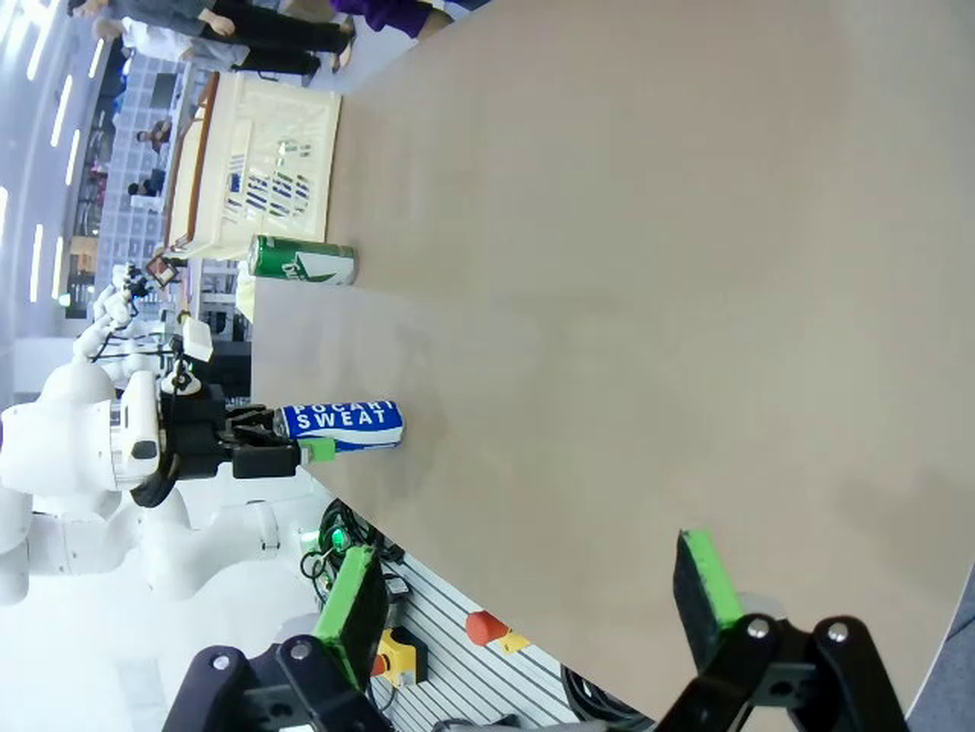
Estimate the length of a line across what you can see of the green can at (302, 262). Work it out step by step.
Physical span ≈ 4.4 cm
Edges: (301, 279), (305, 241)
Span in pixels = √((305 − 301)² + (279 − 241)²) = 38 px
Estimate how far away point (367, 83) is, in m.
0.659
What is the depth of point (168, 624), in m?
1.172
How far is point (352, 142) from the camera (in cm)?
68.8
